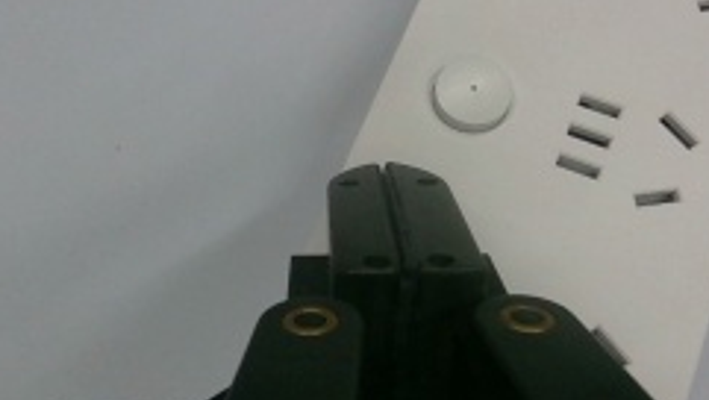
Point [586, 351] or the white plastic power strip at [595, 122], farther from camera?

The white plastic power strip at [595, 122].

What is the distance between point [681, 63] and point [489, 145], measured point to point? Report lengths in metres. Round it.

Roughly 0.04 meters.

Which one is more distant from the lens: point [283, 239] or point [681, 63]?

Point [283, 239].

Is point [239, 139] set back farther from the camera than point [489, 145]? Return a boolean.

True

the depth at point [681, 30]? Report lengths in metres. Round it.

Roughly 0.13 meters.

